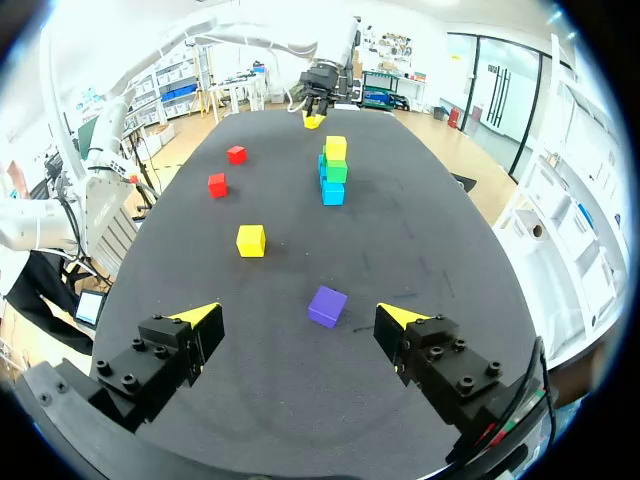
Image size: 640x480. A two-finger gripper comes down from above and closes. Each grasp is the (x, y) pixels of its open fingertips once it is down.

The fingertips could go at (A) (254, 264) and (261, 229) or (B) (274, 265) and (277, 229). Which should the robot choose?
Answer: A

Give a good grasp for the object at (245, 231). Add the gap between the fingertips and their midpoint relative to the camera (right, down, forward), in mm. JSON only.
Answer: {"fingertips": [[234, 246], [273, 245]], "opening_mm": 52, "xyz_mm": [-70, 17, 271]}

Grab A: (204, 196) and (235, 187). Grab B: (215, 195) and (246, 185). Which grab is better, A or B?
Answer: A

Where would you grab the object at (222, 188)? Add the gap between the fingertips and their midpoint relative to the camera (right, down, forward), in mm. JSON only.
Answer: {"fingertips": [[206, 192], [233, 186]], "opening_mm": 53, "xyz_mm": [-160, -81, 360]}

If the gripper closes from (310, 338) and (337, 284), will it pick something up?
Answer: Yes

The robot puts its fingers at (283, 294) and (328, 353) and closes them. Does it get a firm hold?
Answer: No

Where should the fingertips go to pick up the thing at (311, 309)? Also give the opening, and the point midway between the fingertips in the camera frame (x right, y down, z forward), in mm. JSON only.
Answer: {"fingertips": [[304, 301], [349, 320]], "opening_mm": 52, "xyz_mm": [20, 82, 211]}

